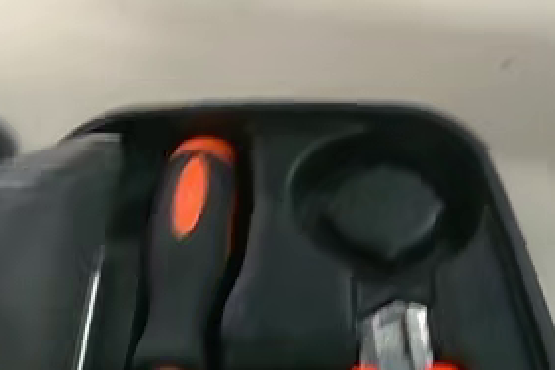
Question: would the empty round pocket seen at (378, 202) be more than 5.4 inches across
(Y/N)
Answer: N

Question: what depth is the empty round pocket seen at (378, 202) at
No need to be exact. Don't use digits.
Answer: nine inches

